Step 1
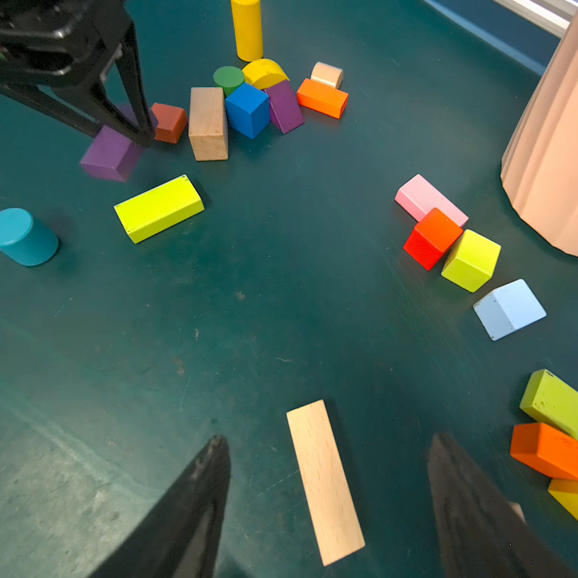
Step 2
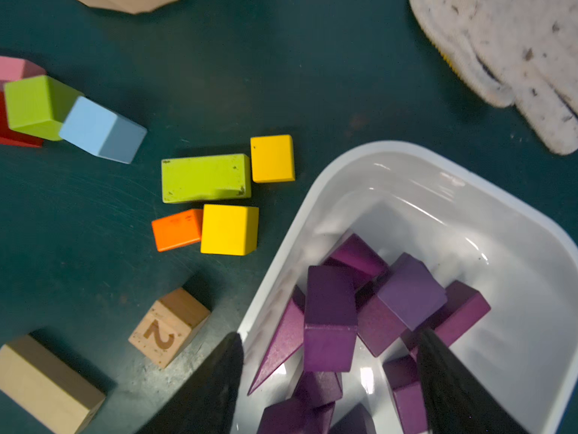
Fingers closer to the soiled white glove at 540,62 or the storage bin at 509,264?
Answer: storage bin
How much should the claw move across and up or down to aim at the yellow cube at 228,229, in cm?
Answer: left 6.4, then up 0.0
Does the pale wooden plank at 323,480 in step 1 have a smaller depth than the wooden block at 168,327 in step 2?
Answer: no
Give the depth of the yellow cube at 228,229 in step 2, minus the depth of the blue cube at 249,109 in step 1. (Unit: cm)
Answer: -13.7
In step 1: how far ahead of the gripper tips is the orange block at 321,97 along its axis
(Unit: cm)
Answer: 32.3
